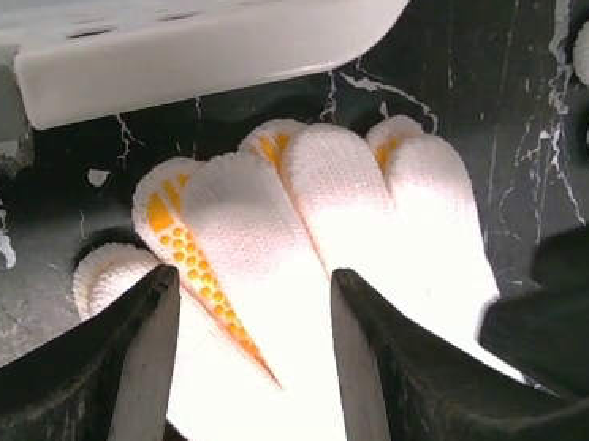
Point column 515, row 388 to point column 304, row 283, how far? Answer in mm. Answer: 104 mm
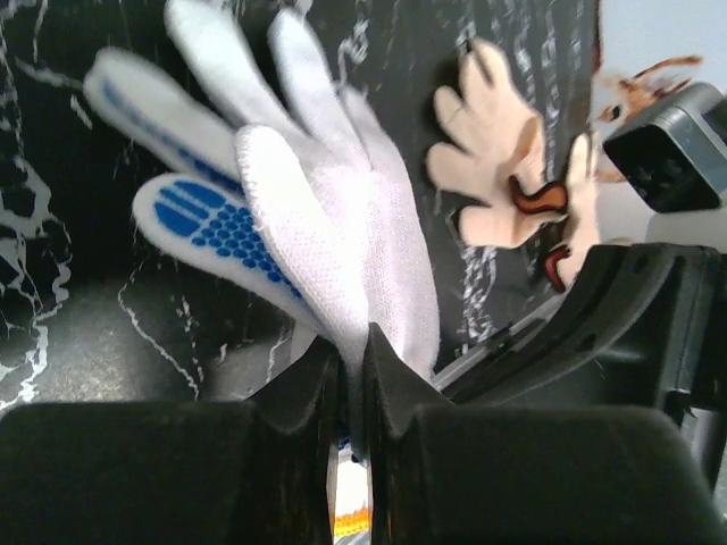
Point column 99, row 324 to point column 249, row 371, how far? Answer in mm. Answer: 75 mm
